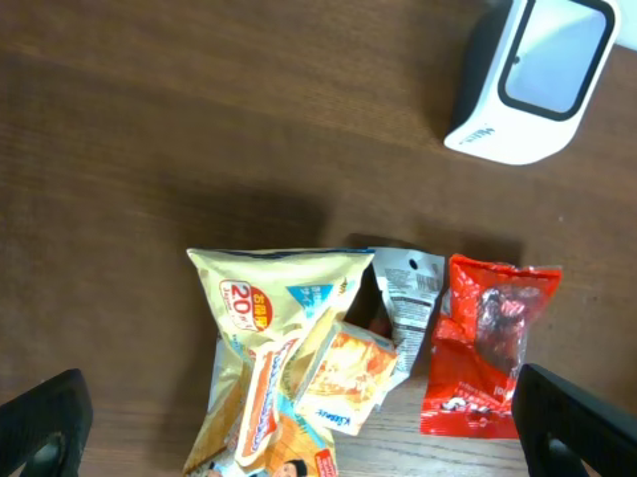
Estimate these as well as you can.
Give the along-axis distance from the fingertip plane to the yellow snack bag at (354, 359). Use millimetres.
about 167 millimetres

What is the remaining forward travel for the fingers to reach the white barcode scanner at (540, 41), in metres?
about 0.276 metres

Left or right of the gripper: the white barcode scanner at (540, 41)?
right

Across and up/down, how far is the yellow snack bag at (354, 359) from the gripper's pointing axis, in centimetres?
3.6 centimetres right, 14.0 centimetres down

